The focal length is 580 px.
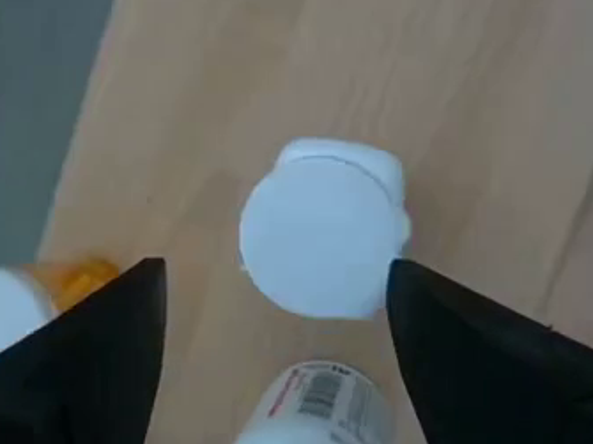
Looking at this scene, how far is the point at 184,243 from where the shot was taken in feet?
0.718

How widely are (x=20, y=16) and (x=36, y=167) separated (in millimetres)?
285

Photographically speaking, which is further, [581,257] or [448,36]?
[581,257]

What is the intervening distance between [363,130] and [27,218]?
0.996 metres

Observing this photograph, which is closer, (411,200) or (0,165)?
(411,200)

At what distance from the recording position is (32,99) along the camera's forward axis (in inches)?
40.08

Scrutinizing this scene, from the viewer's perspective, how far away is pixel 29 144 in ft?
3.375

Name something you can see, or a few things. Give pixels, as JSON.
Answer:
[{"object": "white-capped bottle", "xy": [321, 227]}]

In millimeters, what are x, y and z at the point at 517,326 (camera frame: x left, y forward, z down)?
(-30, 82, 14)

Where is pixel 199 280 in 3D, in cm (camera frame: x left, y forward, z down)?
(3.8, 21.9, 2.2)

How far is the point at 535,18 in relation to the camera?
0.195 meters

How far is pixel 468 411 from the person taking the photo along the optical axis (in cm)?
8.3

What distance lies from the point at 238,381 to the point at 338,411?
57 mm

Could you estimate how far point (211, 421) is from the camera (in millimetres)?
224

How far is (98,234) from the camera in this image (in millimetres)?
223

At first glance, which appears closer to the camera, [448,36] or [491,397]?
[491,397]

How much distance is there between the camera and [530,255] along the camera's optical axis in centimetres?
20.2

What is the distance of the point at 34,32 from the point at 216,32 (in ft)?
3.148
